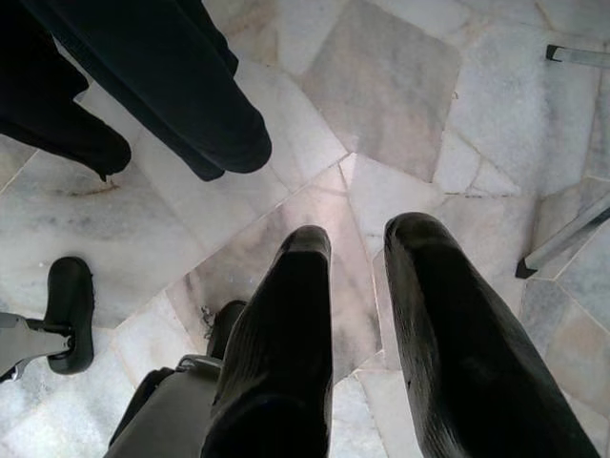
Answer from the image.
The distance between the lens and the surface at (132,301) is 63.1cm.
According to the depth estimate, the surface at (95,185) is 63.2cm from the camera.
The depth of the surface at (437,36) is 67.5cm.
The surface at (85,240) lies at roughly 63.0cm from the camera.
